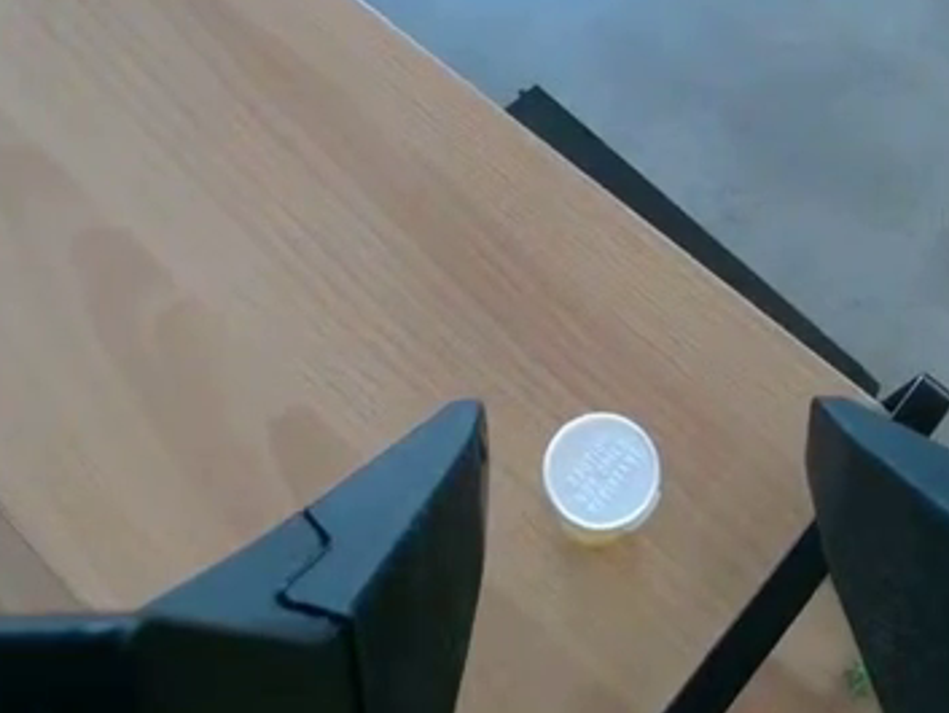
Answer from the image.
wrist-cam vertical offset from the gripper axis to the white cap: down by 49 mm
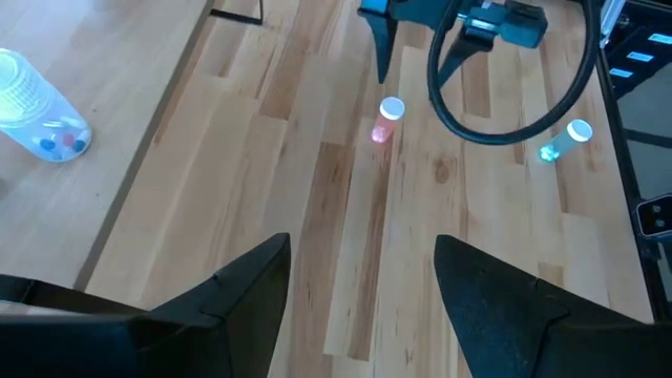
wrist-cam vertical offset from the gripper axis to the pink bottle at pixel 393,109: up by 13 mm
